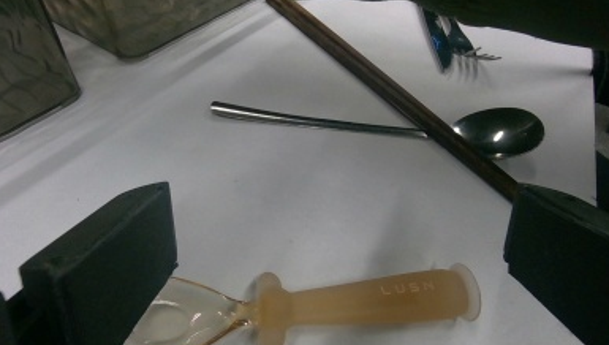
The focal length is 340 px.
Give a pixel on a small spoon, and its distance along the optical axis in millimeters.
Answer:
[369,303], 119 millimeters

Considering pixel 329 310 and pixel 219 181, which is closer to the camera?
pixel 329 310

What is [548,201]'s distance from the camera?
0.07 metres

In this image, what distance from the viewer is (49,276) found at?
2.04 inches

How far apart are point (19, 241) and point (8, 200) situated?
0.071ft

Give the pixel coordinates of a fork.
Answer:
[454,48]

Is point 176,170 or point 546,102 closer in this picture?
point 176,170

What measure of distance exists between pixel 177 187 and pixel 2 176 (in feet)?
0.24

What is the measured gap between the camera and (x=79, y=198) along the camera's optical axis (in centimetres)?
14.5

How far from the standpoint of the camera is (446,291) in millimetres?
122

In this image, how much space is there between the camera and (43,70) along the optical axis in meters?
0.16

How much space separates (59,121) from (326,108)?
139 mm

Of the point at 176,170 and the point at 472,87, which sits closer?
the point at 176,170

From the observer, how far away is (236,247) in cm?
14.0

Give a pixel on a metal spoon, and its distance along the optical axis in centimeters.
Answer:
(495,130), 19.1 centimeters

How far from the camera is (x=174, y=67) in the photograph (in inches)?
8.17

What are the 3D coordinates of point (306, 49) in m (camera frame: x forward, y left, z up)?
(0.240, -0.001, 0.086)

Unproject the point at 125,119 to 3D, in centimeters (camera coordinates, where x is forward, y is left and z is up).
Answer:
(17.6, 9.2, 2.7)

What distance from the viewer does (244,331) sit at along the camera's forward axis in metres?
0.12

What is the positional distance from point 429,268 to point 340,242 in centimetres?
3.9
